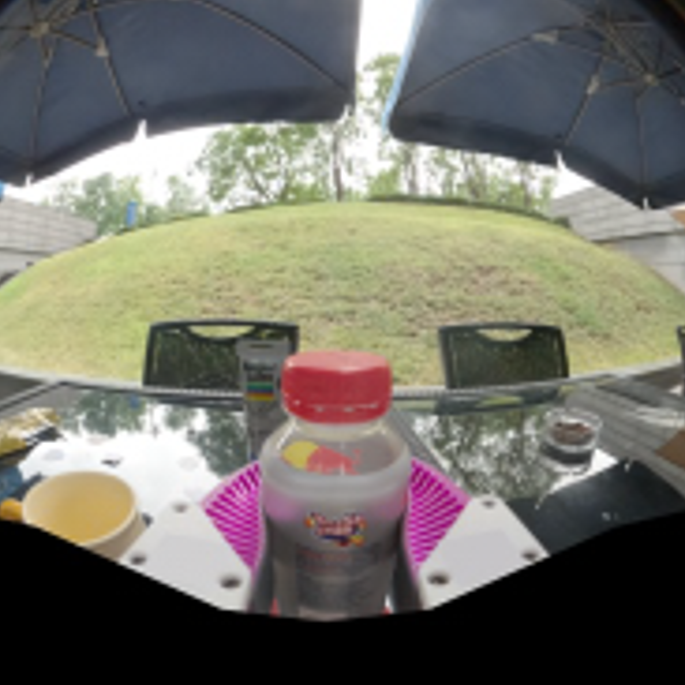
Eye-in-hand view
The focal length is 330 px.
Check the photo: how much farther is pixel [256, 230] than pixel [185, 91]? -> approx. 2.67 m
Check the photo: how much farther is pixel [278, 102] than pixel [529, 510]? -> approx. 1.10 m
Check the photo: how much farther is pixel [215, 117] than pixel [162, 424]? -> approx. 0.88 m
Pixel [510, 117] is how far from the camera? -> approx. 1.39 m
